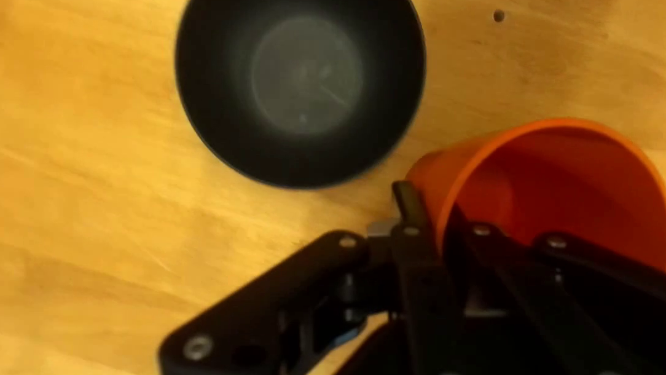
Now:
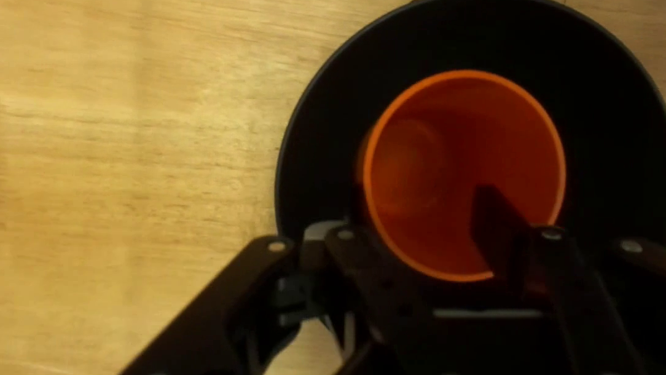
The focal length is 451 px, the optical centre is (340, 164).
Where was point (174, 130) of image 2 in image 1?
[134, 2]
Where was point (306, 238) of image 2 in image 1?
on the gripper
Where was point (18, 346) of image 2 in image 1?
out of view
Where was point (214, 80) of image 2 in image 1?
out of view
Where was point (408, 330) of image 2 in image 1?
on the gripper
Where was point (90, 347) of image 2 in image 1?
[43, 141]
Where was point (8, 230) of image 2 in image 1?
[5, 47]
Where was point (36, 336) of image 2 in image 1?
[7, 126]
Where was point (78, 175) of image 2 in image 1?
[61, 19]
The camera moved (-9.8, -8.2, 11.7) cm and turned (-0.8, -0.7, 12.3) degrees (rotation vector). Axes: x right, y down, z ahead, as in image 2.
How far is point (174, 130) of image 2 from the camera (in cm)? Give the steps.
Same point in image 1: (134, 2)
Lens distortion: small
With the camera's turn undone = (134, 2) rotated by (0.8, 0.7, -12.3) degrees = (109, 43)
Parallax in y = 43 − 130 = -87 px
Pixels from centre = 43 − 164 = -121 px
Depth = (focal length × move down − pixels from centre × move ahead) / parallax = (451 × (-8.2) − (-121) × 11.7) / (-87) = (-3698.2 − (-1415.7)) / (-87) = -2282.5 / (-87) = 26.2 cm
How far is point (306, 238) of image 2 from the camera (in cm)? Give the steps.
Same point in image 1: it moves with the camera, so can't triangulate
Estimated depth ≈ 13.4 cm
